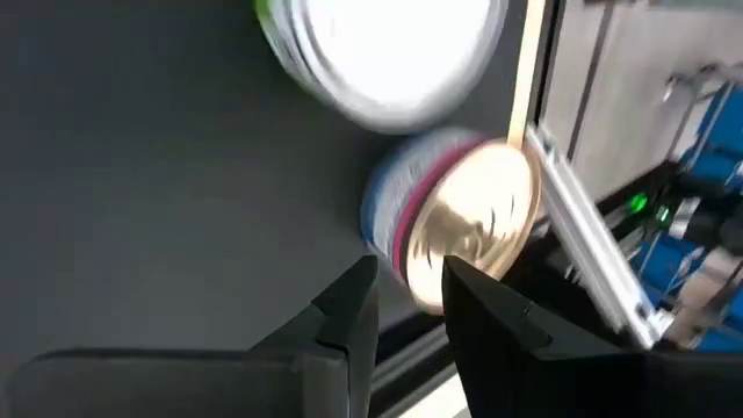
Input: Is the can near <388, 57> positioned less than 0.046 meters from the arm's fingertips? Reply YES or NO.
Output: NO
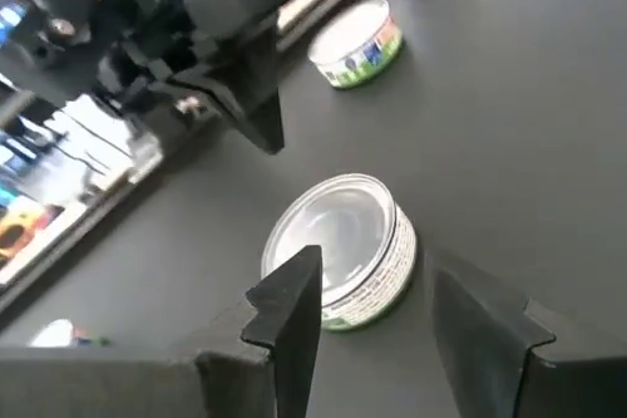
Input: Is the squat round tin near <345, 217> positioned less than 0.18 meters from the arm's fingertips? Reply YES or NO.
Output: YES
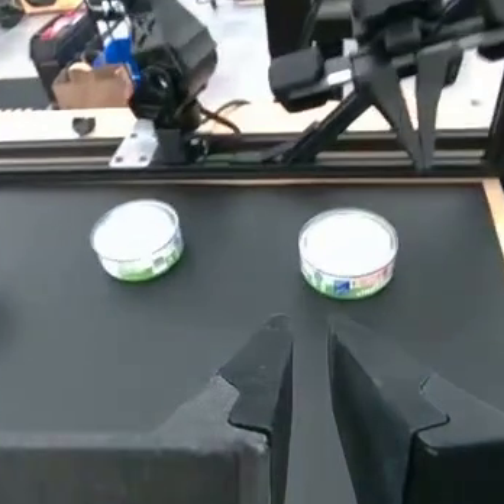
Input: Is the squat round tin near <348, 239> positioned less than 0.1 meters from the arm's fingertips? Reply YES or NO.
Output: NO
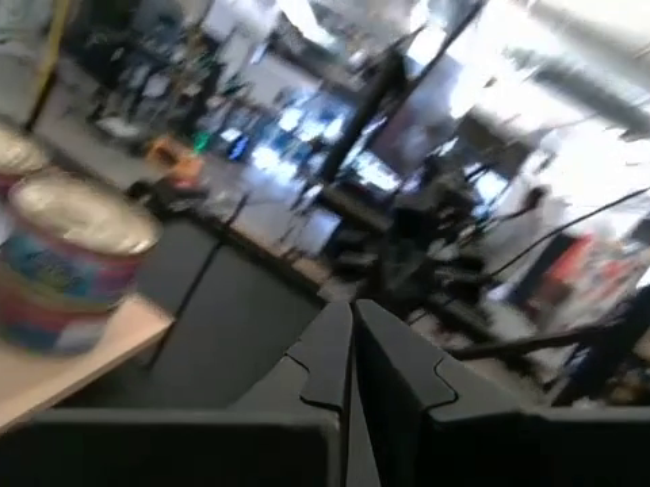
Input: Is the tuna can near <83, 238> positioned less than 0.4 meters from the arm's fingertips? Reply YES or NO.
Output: YES
